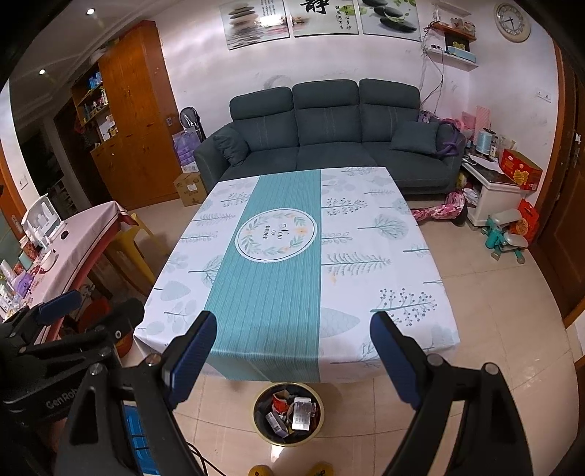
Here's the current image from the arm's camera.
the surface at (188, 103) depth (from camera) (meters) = 1.8
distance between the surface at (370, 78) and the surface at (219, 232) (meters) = 1.9
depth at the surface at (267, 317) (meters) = 0.4
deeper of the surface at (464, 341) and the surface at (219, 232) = surface at (464, 341)
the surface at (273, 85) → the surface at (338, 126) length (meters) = 0.8
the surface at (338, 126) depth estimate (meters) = 1.7
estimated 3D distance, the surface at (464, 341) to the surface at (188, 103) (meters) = 3.0
